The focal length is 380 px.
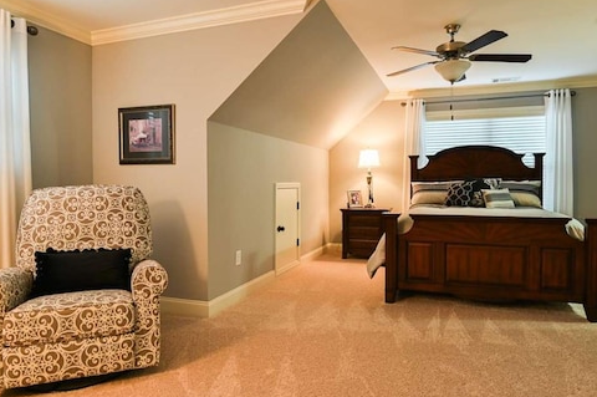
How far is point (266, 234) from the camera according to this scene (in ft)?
13.1

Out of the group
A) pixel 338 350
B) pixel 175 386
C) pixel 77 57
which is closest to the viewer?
pixel 175 386

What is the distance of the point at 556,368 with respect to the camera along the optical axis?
2056mm

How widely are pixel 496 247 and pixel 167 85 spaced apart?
3.03m

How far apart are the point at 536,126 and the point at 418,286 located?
3098mm

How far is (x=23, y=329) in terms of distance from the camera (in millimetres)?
1918

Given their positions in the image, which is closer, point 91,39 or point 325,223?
point 91,39

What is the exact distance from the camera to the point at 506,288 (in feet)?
9.94

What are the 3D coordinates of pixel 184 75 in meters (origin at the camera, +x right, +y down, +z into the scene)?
(-0.92, -1.01, 3.14)

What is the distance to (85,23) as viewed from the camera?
10.4 feet

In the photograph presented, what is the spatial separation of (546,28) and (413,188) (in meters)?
2.30

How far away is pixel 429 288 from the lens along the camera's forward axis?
10.6 feet

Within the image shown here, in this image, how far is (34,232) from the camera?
7.99ft

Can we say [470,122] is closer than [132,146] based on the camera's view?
No

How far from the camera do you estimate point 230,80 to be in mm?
2997

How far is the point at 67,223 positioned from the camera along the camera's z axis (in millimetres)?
2478

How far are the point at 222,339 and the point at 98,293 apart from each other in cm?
85

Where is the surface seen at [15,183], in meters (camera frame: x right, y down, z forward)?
(-1.99, -0.11, 2.79)

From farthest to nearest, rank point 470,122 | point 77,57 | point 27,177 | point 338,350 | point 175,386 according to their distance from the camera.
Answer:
point 470,122
point 77,57
point 27,177
point 338,350
point 175,386

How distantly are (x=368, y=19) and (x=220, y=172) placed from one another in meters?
1.76

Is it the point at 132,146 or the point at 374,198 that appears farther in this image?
the point at 374,198

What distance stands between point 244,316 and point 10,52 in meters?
2.51

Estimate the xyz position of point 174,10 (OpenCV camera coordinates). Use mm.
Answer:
(-945, -1447, 2959)
